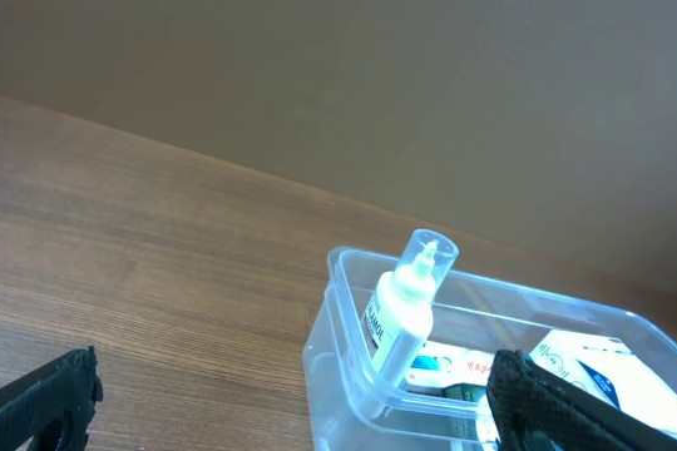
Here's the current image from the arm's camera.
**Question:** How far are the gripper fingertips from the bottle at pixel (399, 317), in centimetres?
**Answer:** 16.2cm

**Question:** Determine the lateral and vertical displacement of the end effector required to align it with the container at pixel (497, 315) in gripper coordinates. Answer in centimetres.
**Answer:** right by 17.7cm, down by 15.4cm

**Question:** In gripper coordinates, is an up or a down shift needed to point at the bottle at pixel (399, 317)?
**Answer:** down

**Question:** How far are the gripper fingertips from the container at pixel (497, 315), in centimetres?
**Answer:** 31.9cm

